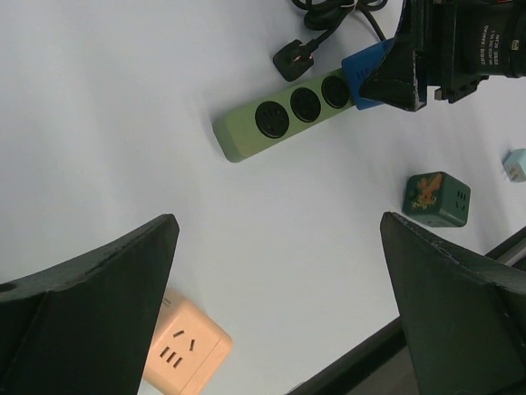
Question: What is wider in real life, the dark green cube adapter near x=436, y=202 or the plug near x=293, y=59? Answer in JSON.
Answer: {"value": "dark green cube adapter"}

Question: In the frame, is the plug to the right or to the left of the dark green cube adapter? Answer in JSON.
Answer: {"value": "left"}

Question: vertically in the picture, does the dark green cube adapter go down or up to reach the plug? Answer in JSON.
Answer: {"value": "up"}

